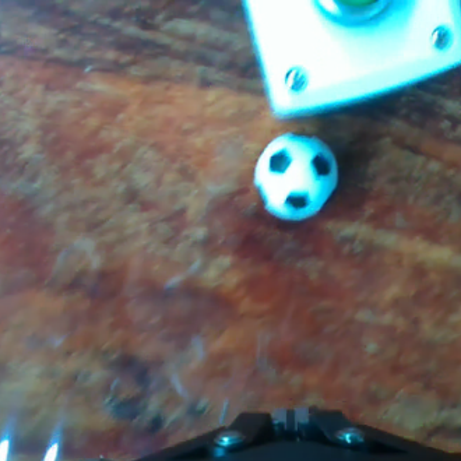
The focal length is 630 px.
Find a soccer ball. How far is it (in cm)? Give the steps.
Position in the image: (295, 172)
Endpoints: (296, 134), (296, 220)
Span in the image = 220 - 134 = 86 px
True span ≈ 3.6 cm
Depth = focal length × true span / span in the image = 630 × 3.6 / 86 = 26.4 cm
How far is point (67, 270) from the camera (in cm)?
29.1
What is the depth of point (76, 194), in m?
0.287
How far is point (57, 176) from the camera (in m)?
0.285
